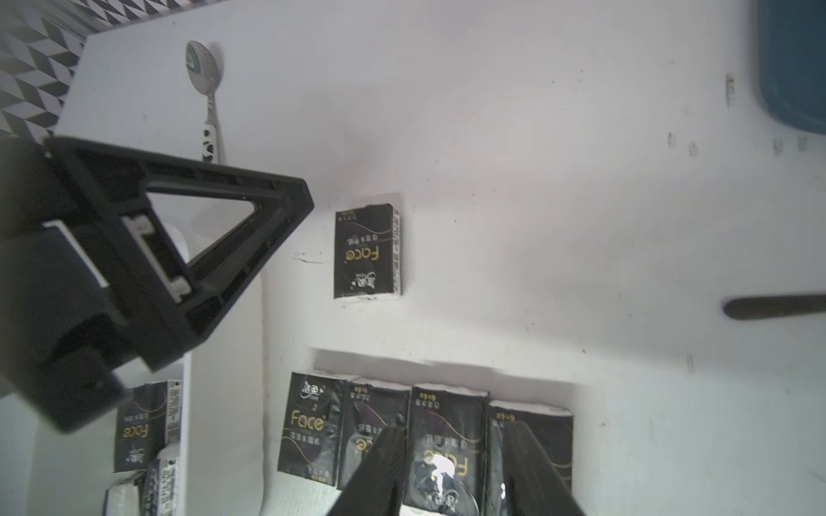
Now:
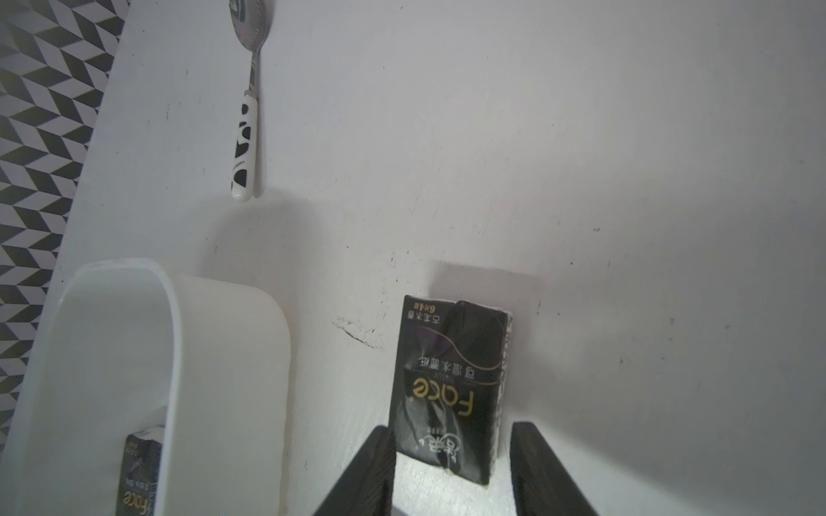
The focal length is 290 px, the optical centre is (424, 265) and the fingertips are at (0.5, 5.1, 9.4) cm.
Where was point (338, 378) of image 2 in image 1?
[299, 291]
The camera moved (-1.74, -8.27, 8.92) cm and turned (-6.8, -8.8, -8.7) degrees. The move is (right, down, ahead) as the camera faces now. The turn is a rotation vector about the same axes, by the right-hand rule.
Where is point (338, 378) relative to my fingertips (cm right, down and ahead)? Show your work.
Same point in image 1: (299, 291)
Lens distortion: small
Corrected for the turn = (299, 291) rotated by (6.8, 8.8, 8.7) degrees = (349, 241)
Shift in y = 241 − 378 = -137 px
Pixels from centre = 241 − 265 = -24 px
Depth = (focal length × move down − pixels from centre × move ahead) ÷ shift = (290 × (-8.27) − (-24) × 8.92) ÷ (-137) = (-2398.3 − (-214.08)) ÷ (-137) = -2184.22 ÷ (-137) = 15.9 cm
Right of the camera ≈ -4.8 cm
Down from the camera ≈ 5.8 cm
Offset = (right, down, depth) − fingertips = (-4.8, 5.8, 15.9) − (0.5, 5.1, 9.4) = (-5.3, 0.7, 6.5) cm
Between the fingers? no
